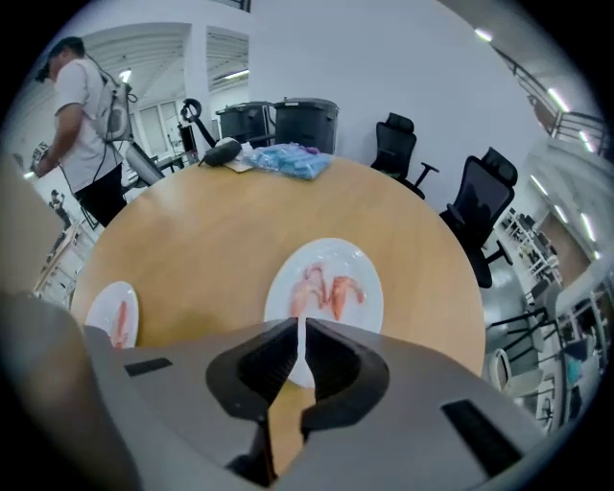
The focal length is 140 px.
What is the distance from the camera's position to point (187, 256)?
0.18 metres

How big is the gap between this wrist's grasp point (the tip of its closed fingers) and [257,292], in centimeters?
7.3

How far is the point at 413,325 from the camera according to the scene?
0.462ft

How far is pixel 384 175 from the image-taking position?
476 millimetres

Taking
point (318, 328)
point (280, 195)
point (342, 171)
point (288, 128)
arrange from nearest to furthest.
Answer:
point (318, 328)
point (280, 195)
point (342, 171)
point (288, 128)

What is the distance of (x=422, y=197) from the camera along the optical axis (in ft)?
3.77

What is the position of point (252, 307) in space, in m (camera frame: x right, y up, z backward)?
(-0.058, -0.066, -0.149)

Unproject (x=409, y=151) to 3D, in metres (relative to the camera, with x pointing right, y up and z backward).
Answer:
(1.160, 1.069, -1.226)

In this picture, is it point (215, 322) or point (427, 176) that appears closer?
point (215, 322)

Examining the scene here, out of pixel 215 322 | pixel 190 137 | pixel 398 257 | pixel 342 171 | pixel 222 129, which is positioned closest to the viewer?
pixel 215 322

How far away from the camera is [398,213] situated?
0.30 m

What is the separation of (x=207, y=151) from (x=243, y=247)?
0.47 m

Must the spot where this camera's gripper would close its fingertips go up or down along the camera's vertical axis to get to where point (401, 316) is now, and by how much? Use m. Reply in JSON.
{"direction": "down", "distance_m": 0.032}

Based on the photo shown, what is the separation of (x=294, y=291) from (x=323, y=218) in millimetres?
154

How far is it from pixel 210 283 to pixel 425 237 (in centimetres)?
39.2

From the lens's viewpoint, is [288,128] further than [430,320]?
Yes

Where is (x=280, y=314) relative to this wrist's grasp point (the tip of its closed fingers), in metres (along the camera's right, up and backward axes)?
(-0.018, -0.016, -0.034)

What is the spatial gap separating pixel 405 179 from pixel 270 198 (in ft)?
5.91

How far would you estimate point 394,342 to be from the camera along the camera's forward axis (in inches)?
2.58

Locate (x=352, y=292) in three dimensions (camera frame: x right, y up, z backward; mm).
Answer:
(56, -52, -163)

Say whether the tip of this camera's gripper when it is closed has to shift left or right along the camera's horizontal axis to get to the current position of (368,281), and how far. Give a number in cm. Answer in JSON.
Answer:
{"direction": "right", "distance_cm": 8.7}

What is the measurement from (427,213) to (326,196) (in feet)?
0.95

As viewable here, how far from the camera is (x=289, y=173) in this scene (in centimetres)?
37.0

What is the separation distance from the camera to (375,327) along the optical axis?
13.5 centimetres

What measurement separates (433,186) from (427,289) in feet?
7.02

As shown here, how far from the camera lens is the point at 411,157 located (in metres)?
1.32

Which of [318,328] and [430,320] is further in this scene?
[430,320]
